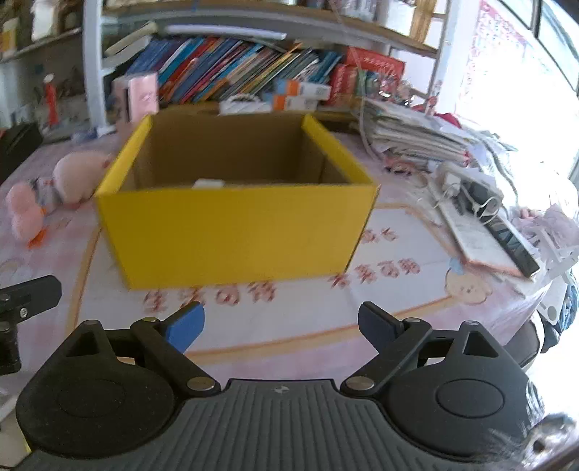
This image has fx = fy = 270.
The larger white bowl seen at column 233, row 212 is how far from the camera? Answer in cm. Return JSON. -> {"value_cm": null}
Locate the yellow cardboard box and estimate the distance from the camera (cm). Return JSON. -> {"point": [231, 232], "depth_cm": 22.6}
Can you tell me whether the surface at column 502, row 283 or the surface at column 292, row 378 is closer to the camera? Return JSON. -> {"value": "surface at column 292, row 378"}
